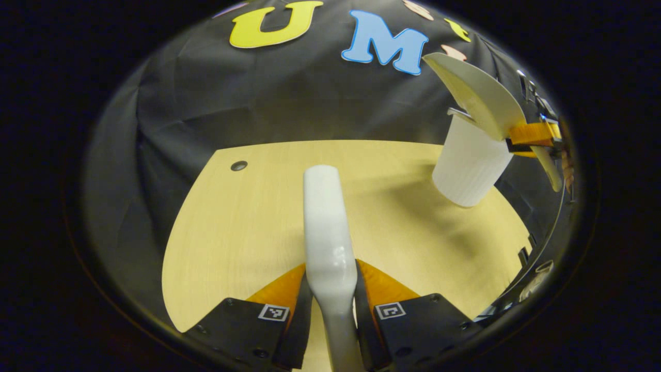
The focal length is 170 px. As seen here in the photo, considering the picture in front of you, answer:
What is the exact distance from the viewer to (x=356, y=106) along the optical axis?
1.947 feet

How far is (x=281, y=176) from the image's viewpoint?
0.436 m

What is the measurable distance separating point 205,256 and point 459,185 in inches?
26.15

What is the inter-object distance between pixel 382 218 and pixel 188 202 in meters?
0.505

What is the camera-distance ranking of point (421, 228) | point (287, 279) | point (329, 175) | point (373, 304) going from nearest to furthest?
point (373, 304), point (287, 279), point (329, 175), point (421, 228)

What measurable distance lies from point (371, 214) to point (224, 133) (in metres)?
0.664

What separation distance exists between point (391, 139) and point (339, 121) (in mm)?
265

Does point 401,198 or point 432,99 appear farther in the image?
point 432,99

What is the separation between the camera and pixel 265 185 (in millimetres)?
403

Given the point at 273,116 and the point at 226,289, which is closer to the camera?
the point at 226,289

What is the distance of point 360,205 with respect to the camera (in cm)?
37.5

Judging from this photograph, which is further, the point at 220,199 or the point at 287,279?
the point at 220,199

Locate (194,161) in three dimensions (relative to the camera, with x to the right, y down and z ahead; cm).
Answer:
(-64.5, -14.8, 58.3)

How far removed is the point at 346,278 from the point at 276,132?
2.130 ft

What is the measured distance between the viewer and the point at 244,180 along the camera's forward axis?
41.3 cm

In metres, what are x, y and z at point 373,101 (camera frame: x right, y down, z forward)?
(0.182, -0.415, 0.586)

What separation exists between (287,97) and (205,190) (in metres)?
0.473

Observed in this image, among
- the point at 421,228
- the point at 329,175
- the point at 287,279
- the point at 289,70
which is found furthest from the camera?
the point at 289,70

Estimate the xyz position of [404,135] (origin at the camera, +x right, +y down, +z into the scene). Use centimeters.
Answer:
(35.5, -29.2, 69.9)

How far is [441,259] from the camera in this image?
0.263m

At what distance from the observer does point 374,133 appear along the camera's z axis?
677 millimetres

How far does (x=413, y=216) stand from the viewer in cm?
36.0

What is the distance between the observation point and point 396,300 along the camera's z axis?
7.3 cm
